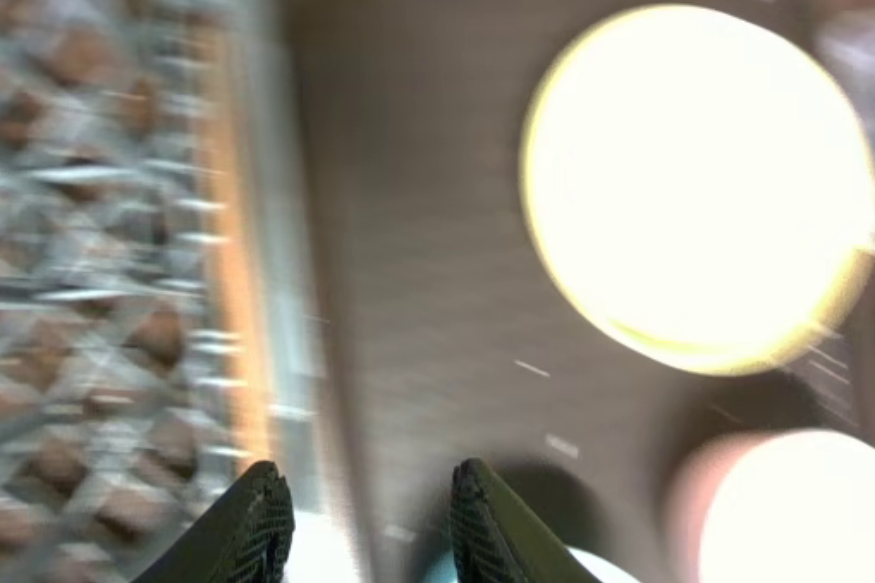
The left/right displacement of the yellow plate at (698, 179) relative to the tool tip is 0.18 m right.
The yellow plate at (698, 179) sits 0.30 m from the camera.
